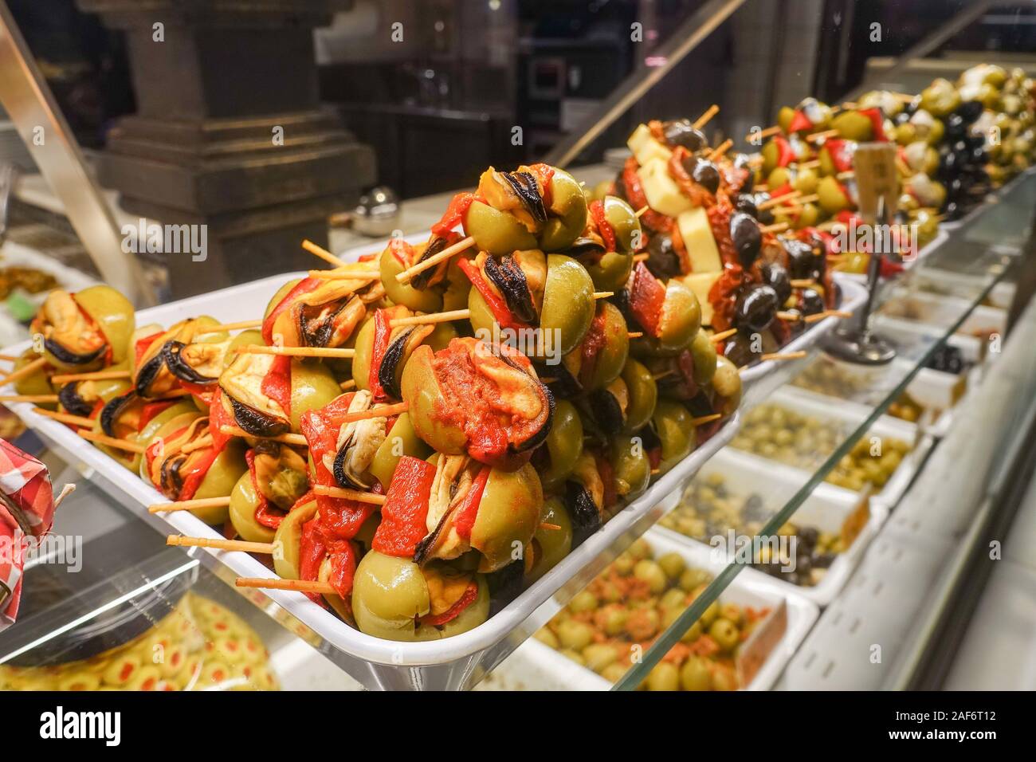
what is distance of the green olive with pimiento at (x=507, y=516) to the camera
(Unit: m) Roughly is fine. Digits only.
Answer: 0.28
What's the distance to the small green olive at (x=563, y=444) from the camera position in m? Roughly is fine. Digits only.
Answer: 0.31
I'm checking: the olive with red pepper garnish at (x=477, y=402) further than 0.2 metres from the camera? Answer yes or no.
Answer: yes
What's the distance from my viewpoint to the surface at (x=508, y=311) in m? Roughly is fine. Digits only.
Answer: 0.30
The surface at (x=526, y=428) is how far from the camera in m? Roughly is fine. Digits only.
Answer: 0.28
